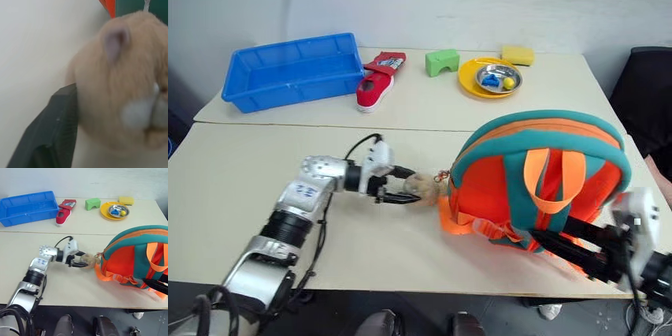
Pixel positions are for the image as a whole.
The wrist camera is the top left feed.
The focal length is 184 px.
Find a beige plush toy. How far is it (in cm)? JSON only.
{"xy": [130, 75], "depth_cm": 8.0}
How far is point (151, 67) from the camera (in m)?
0.08
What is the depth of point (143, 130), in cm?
8.4
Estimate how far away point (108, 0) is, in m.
0.14
